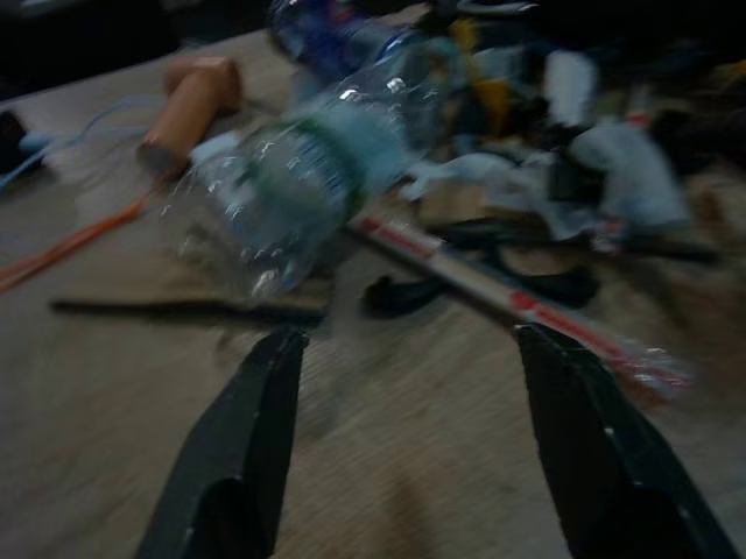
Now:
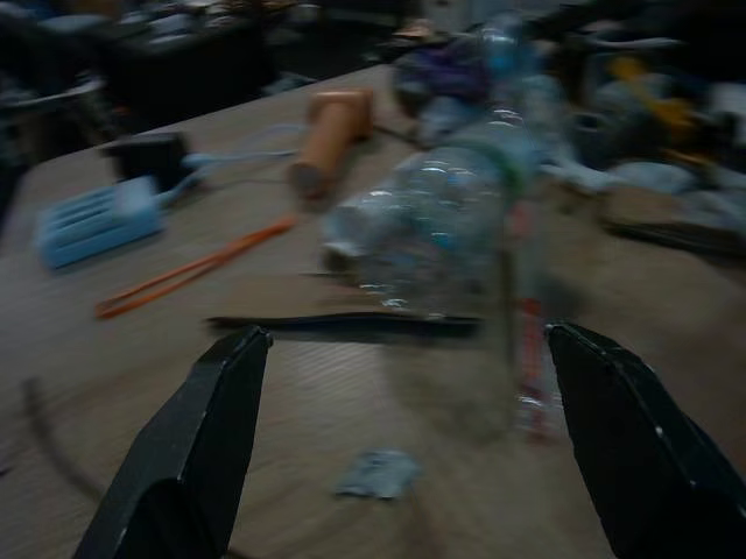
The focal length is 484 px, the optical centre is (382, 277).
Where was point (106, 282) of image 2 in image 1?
out of view
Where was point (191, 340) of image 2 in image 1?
[17, 348]
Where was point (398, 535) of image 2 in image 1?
hidden
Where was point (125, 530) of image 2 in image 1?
on the gripper
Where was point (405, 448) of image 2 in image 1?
hidden
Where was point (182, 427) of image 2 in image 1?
on the gripper
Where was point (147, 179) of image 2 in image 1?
out of view
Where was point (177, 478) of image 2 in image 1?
on the gripper
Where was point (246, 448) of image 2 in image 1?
on the gripper
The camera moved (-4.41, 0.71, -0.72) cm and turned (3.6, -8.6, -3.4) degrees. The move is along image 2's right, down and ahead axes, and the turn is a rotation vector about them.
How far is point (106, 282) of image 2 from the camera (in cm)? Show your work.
In image 1: out of view, so can't triangulate
Estimated depth ≈ 35.0 cm
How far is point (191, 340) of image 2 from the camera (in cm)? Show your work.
In image 1: (17, 348)
Lens distortion: small
With the camera's turn undone = (17, 348) rotated by (-3.6, 8.6, 3.4) degrees = (113, 353)
Parallax in x = 113 - 191 = -78 px
Pixels from centre = 113 - 382 = -269 px
Depth = (focal length · move right - pixels from centre · move ahead) / parallax = (484 · (-4.41) - (-269) · (-0.72)) / (-78) = (-2134.44 - 193.68) / (-78) = -2328.12 / (-78) = 29.8 cm
